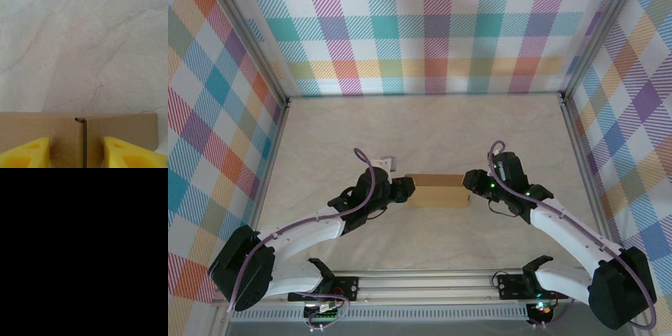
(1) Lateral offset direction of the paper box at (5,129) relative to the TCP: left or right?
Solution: left
